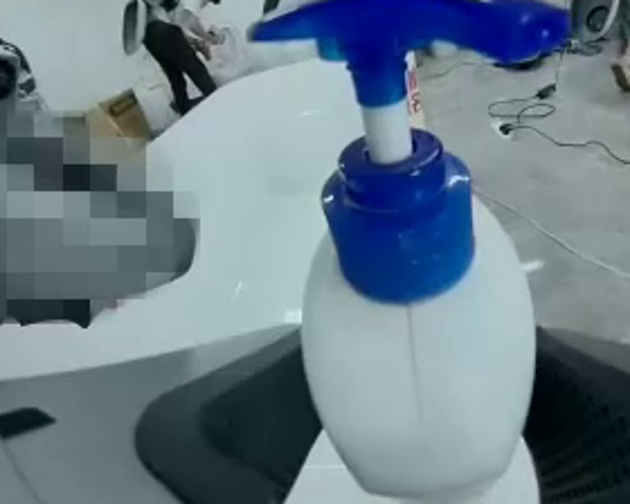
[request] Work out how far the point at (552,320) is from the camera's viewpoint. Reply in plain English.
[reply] Estimated at 2.4 ft.
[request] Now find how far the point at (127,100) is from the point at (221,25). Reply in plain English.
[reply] Best guess: 4.2 ft.
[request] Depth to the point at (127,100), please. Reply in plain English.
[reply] It's about 10.7 ft away.
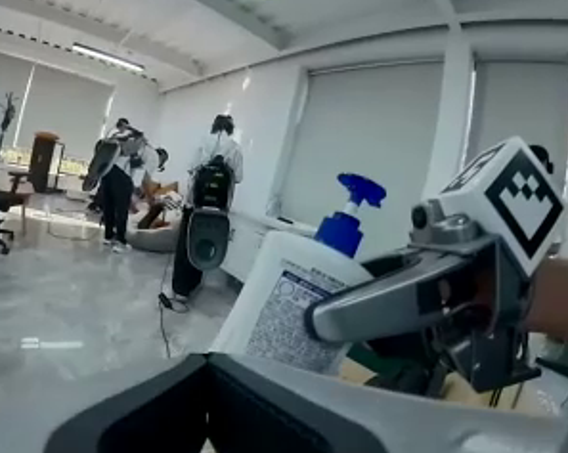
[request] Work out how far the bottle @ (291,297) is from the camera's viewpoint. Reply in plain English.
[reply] Estimated at 0.6 ft.
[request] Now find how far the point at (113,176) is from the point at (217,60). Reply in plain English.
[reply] Best guess: 9.0 ft.
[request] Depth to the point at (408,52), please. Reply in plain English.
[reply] It's about 7.8 ft away.
